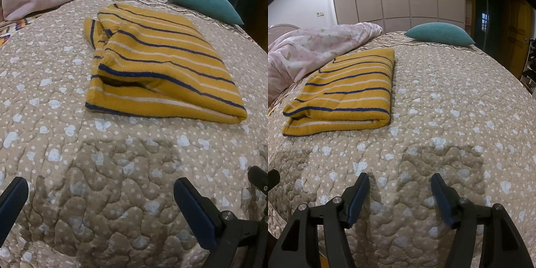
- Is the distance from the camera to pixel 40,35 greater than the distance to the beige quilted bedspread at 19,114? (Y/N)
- Y.
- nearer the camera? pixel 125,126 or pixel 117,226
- Pixel 117,226.
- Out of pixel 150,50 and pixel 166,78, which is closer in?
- Pixel 166,78.
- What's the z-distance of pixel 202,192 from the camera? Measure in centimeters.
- Approx. 14.5 cm.
